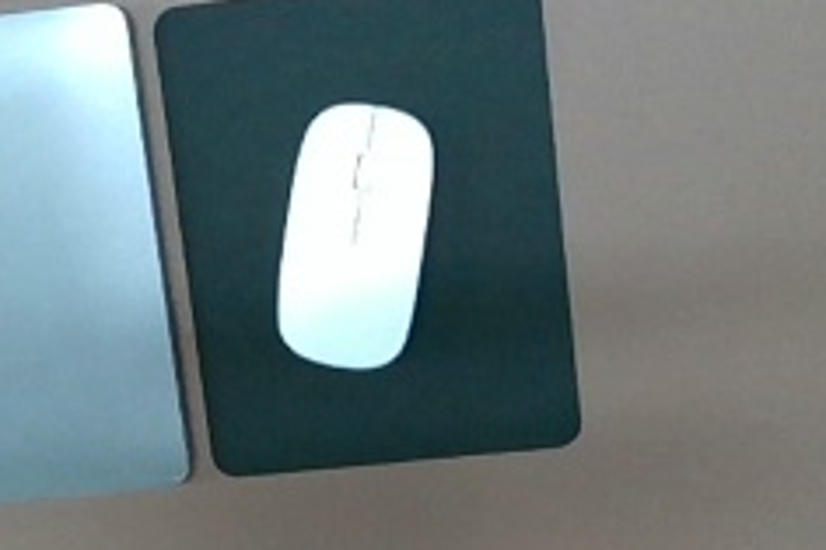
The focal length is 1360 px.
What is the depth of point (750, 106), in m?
0.568
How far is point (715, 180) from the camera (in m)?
0.574
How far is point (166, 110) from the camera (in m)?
0.578
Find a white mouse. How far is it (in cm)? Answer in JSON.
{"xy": [355, 225], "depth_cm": 57.8}
